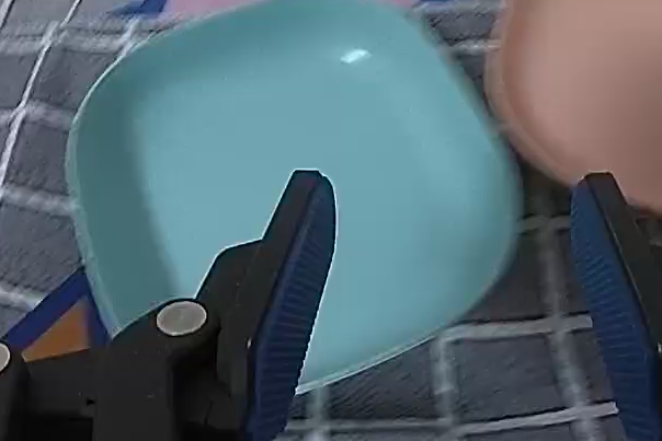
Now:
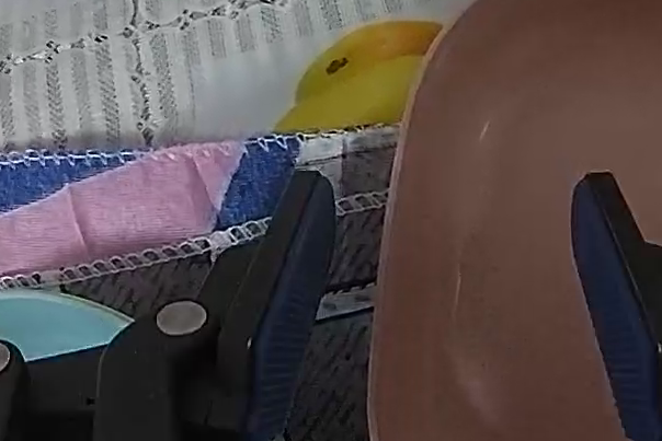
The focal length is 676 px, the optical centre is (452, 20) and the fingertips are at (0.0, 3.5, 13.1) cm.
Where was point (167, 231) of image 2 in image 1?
[390, 0]
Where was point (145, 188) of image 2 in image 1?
out of view
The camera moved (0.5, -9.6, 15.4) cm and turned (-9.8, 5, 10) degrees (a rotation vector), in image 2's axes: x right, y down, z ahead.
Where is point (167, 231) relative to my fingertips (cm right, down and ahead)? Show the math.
In image 1: (390, 0)
Lens distortion: large, but it has little effect on this depth
Corrected for the turn = (390, 0) rotated by (9.8, -5, -10) degrees = (315, -101)
Parallax in y = -101 - 231 = -332 px
Pixels from centre = -101 - 20 = -121 px
Depth = (focal length * move down - pixels from centre * move ahead) / parallax = (676 * (-9.6) - (-121) * 15.4) / (-332) = (-6489.6 - (-1863.4)) / (-332) = -4626.2 / (-332) = 13.9 cm
Right of the camera: about -6.5 cm
Down from the camera: about 4.8 cm
Offset = (right, down, depth) - fingertips = (-6.5, 4.8, 13.9) - (0.0, 3.5, 13.1) = (-6.5, 1.3, 0.8) cm
Would closing now pinch that exact spot? no
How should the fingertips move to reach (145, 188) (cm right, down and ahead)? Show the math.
In image 1: out of view, so can't triangulate
Depth: about 13.4 cm
Right of the camera: about -6.8 cm
Down from the camera: about 3.7 cm
Offset = (right, down, depth) - fingertips = (-6.8, 3.7, 13.4) - (0.0, 3.5, 13.1) = (-6.8, 0.2, 0.3) cm
Would closing now pinch that exact spot? no
